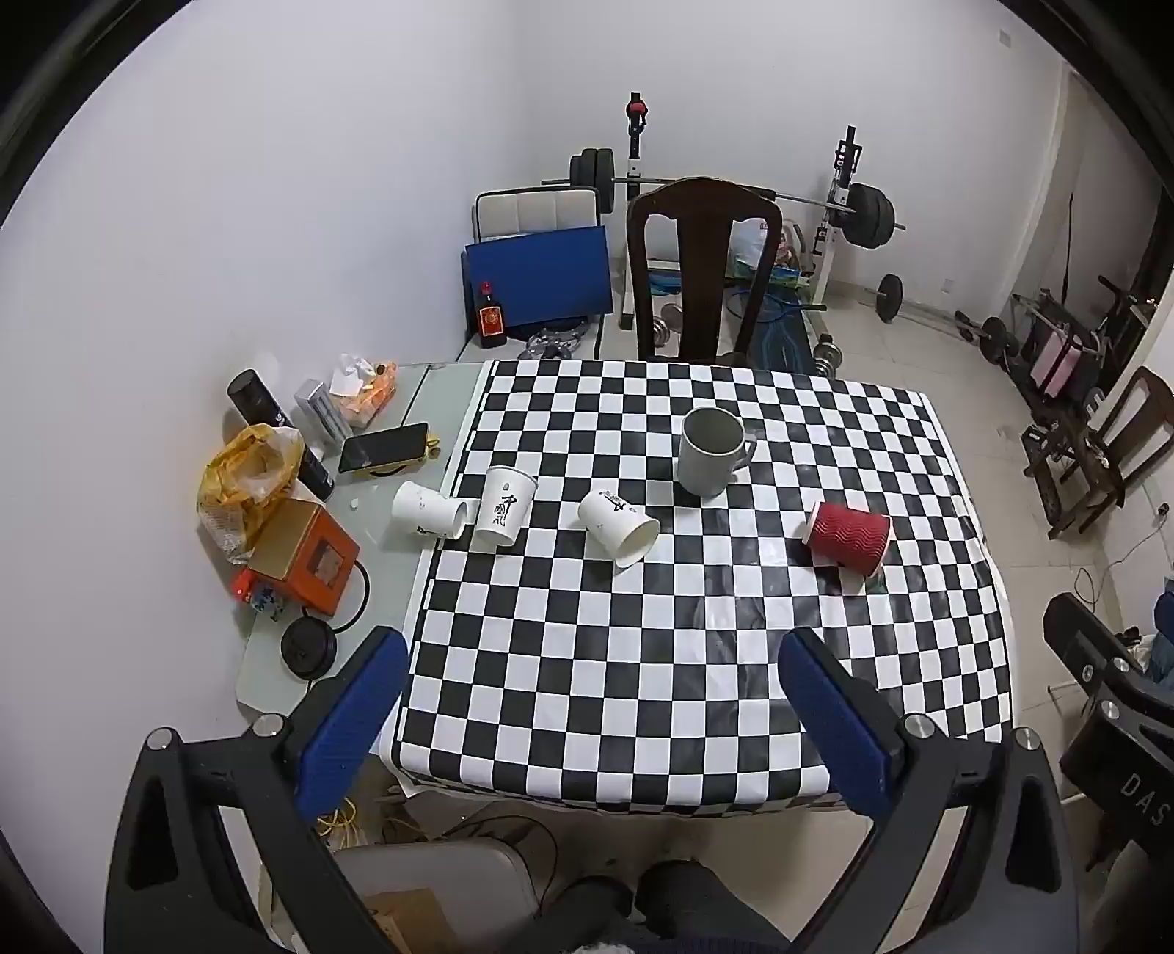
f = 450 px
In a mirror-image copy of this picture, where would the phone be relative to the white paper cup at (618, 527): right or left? right
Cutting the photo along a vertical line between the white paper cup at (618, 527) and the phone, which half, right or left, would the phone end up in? left
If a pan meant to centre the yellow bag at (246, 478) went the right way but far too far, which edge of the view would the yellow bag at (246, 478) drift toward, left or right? right
